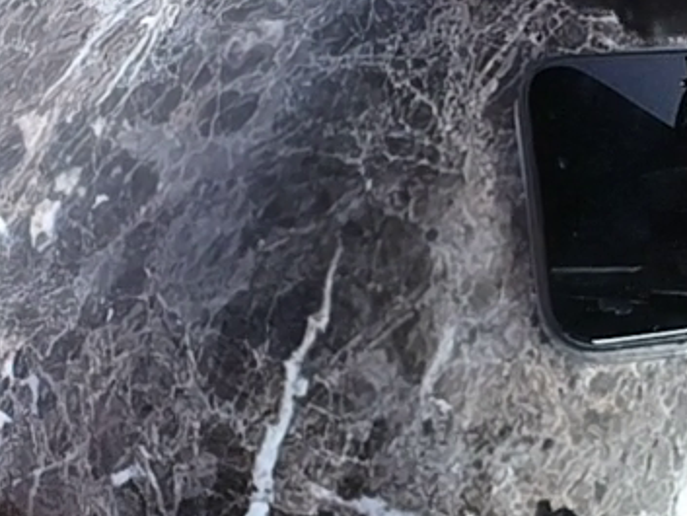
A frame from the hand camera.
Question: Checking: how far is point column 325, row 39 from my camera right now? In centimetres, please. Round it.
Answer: The depth is 19 cm.

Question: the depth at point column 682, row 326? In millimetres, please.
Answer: About 138 mm.

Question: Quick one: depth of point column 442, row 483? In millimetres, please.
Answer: Depth: 153 mm.

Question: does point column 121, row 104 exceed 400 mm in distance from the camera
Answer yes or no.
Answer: No

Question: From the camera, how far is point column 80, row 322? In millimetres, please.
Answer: Depth: 188 mm.

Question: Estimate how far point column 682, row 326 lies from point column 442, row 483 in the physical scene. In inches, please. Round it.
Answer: 3 in

